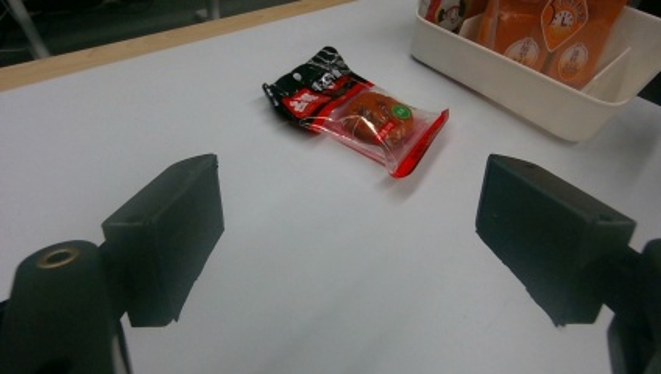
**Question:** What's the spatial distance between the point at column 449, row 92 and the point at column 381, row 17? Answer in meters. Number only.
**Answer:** 0.186

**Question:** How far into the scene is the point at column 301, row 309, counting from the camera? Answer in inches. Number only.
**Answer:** 7.6

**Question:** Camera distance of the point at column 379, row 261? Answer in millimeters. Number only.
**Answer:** 222

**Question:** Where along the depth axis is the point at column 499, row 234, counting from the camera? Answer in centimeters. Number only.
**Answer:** 9.1

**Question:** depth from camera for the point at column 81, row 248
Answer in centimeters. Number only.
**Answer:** 6.5

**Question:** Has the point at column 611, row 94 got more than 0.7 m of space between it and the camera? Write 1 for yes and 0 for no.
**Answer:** 0

